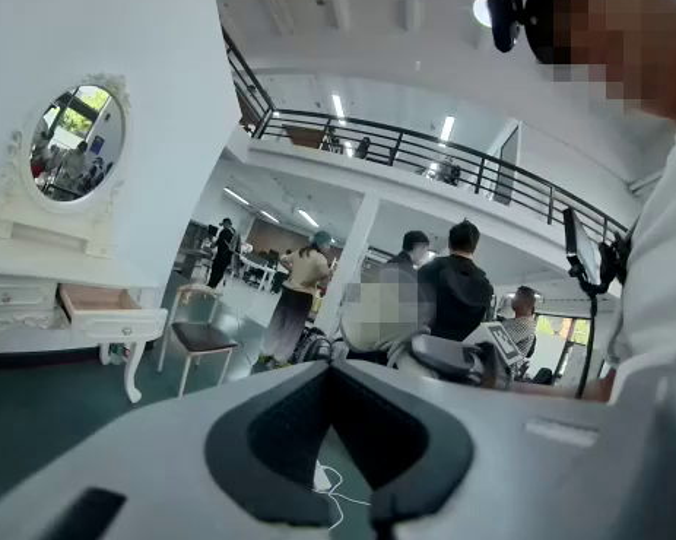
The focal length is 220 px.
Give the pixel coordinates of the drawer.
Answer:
(105,311)

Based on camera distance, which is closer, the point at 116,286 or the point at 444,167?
the point at 116,286

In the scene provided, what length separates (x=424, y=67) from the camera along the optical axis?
3172 mm

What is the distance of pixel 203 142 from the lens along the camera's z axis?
50.39 inches

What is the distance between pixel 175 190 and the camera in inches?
48.73

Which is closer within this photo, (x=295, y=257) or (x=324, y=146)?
(x=295, y=257)

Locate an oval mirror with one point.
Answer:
(73,148)

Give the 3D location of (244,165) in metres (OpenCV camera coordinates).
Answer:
(-1.733, -1.952, 3.653)

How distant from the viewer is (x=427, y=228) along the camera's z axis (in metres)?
3.670

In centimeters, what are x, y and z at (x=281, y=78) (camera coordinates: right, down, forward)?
(-129.7, -458.8, 410.1)

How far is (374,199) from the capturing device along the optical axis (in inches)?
122.33

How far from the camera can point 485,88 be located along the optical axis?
3.013m

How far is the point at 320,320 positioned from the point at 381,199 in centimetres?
193.3

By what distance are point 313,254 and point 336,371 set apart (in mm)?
2114

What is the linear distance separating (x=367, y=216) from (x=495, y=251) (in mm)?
2318

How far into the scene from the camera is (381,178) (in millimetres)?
3107

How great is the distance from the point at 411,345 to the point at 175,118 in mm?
1657

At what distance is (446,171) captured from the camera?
3.592 m

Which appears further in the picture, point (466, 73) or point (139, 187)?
point (466, 73)
